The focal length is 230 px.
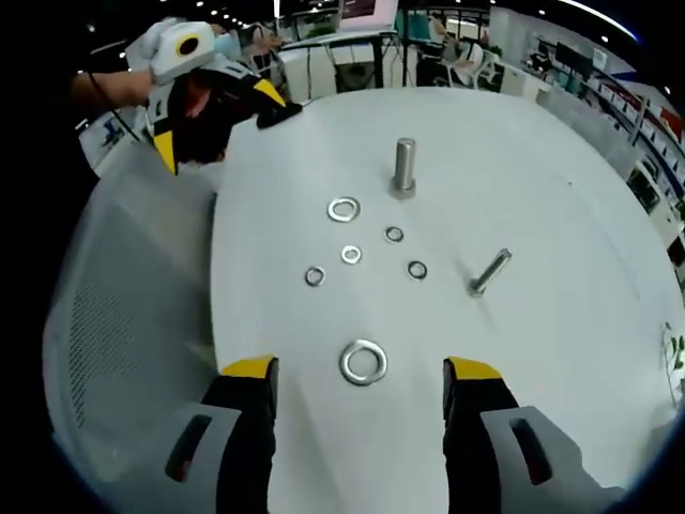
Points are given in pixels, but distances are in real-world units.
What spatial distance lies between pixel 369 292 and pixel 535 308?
163 mm

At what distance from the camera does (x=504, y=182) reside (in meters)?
0.25

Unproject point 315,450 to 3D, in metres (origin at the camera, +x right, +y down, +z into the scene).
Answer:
(-0.025, 0.136, 0.122)

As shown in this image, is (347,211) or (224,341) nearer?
(224,341)

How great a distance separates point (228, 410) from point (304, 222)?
0.20m

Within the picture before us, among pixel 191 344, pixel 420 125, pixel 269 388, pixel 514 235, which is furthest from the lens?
pixel 420 125

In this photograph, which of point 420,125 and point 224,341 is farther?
point 420,125

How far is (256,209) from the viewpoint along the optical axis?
24.9cm

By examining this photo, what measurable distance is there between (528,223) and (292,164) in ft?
1.05

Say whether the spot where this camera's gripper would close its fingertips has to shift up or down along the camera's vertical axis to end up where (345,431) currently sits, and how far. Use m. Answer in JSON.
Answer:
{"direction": "down", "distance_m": 0.058}

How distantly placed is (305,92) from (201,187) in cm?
185.0

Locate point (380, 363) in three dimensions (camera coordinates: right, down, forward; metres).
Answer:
(0.022, 0.074, 0.155)

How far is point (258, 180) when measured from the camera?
28.0cm

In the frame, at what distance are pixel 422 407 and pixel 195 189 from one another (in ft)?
1.23

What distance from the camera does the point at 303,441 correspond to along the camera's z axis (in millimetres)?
126

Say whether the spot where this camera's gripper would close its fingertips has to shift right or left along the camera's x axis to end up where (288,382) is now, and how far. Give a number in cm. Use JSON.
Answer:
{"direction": "left", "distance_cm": 5.1}

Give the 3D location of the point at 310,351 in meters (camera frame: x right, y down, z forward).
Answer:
(-0.030, 0.068, 0.163)

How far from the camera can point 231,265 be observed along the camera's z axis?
0.21 meters

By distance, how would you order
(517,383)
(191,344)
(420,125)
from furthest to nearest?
(420,125) → (191,344) → (517,383)

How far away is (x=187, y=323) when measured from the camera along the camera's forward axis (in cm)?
17.9

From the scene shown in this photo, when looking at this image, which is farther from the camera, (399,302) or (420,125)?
(420,125)

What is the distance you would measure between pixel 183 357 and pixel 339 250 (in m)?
0.18

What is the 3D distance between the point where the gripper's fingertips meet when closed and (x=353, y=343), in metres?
0.04

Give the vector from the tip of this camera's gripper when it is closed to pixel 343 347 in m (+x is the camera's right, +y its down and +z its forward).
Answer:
(-0.009, 0.002, 0.038)

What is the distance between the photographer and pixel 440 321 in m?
0.17

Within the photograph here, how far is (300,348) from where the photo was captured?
165mm

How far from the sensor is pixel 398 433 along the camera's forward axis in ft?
0.41
